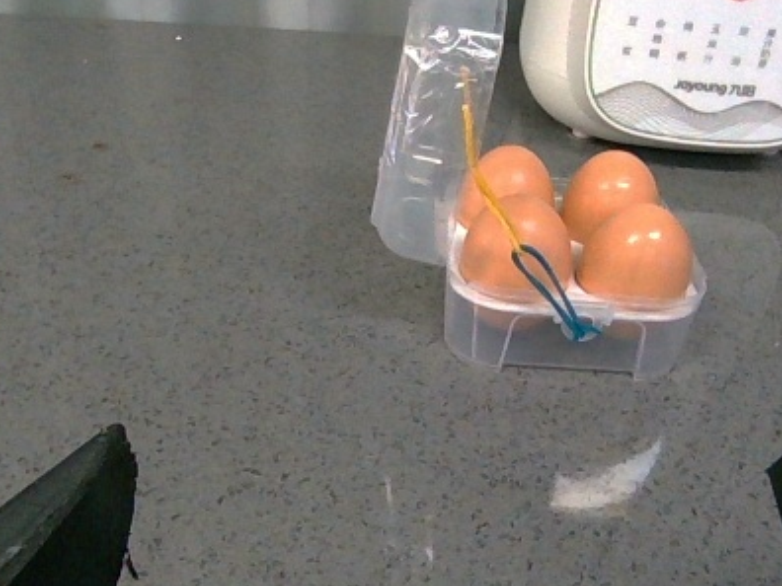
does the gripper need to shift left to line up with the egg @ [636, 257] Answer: no
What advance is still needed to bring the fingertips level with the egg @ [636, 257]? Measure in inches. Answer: 7.1
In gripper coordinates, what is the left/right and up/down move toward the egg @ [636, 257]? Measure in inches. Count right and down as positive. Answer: [3.3, 2.6]
